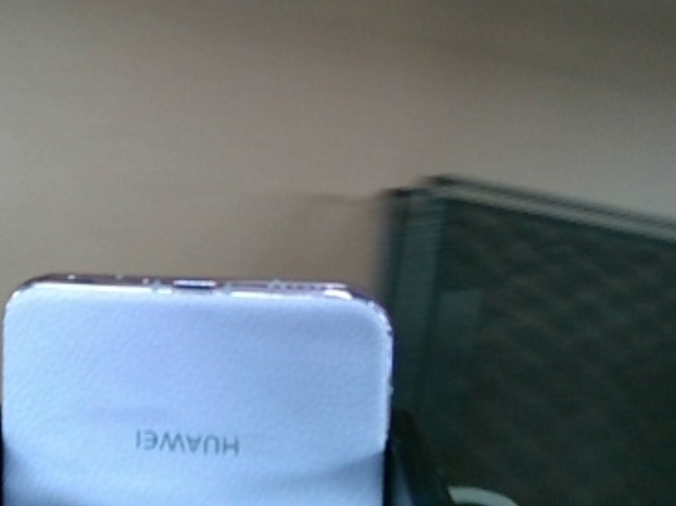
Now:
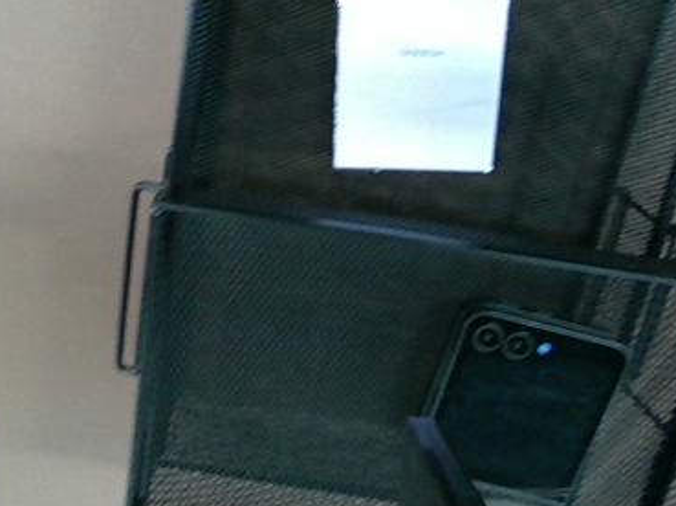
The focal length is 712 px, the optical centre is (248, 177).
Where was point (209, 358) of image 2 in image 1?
out of view
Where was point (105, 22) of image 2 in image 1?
hidden
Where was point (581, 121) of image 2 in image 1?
out of view
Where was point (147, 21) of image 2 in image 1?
hidden
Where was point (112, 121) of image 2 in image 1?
hidden
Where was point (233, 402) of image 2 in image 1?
out of view
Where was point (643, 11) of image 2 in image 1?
out of view
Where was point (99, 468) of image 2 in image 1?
out of view
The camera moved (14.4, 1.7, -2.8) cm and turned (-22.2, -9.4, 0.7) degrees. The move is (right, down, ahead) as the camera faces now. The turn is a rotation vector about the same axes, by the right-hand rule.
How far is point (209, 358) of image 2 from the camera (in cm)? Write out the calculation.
In image 1: out of view, so can't triangulate
Depth: about 44.4 cm
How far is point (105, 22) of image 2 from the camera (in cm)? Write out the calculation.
In image 1: hidden, so can't triangulate
Depth: about 40.4 cm
